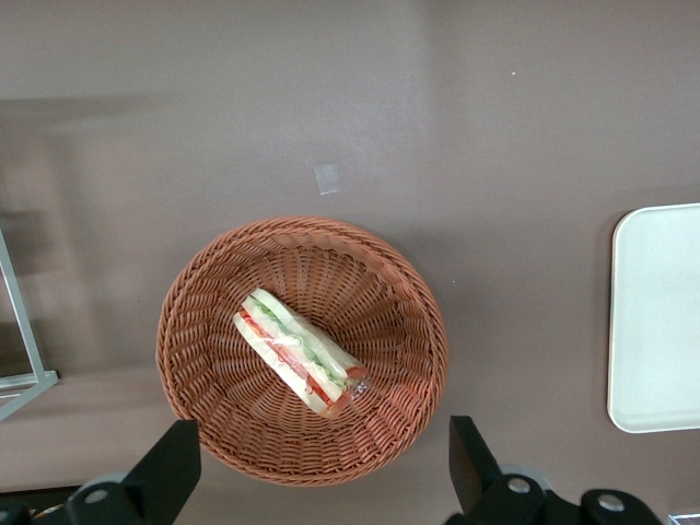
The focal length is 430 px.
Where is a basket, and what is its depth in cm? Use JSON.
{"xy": [208, 318], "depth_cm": 46.6}
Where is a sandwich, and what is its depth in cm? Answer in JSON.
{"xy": [299, 350], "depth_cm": 38.7}
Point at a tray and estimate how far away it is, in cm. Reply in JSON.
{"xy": [657, 329], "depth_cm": 47.9}
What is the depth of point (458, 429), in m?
0.135
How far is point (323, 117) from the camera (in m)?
0.438
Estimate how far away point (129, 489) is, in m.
0.108
